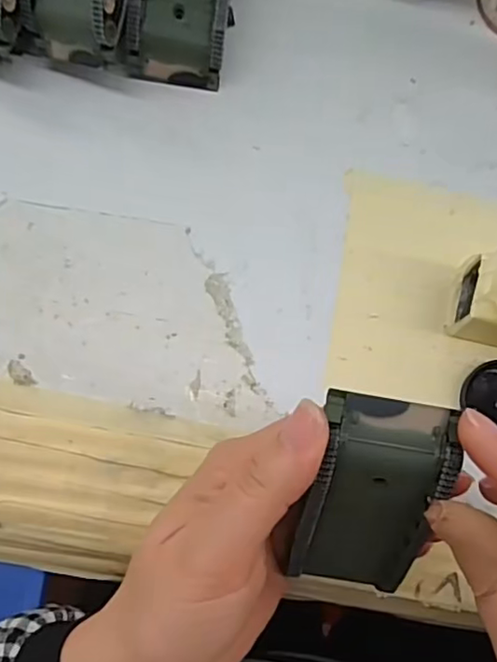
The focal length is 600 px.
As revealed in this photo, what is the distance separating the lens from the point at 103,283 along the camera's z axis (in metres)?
0.291

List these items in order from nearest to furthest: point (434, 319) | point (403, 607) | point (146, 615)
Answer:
1. point (146, 615)
2. point (403, 607)
3. point (434, 319)

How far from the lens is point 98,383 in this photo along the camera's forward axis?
0.279m

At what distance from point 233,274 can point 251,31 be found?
12.0cm

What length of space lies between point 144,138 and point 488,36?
0.181 metres

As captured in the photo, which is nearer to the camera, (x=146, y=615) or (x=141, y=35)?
(x=146, y=615)

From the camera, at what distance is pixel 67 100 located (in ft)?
1.029

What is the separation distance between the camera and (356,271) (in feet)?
0.952

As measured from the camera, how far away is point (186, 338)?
285 mm

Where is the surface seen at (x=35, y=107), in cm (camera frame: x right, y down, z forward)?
(-10.0, -10.4, 31.3)

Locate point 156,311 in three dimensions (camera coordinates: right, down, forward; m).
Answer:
(-0.042, -0.008, 0.288)

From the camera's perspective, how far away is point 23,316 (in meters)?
0.288

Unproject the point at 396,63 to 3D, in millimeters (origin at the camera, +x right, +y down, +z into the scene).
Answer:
(75, -131, 317)

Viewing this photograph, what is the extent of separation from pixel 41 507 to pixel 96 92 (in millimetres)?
197

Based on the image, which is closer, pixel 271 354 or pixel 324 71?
pixel 271 354

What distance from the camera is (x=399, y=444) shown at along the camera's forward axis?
0.176m

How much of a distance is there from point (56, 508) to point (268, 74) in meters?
0.227

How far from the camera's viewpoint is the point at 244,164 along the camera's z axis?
12.03 inches

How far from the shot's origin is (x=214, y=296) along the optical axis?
0.290 m

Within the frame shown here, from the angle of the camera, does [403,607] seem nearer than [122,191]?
Yes

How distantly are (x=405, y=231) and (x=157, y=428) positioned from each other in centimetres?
15.0

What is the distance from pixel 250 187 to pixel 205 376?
0.094 m

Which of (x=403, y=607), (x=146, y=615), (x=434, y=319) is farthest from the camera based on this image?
(x=434, y=319)
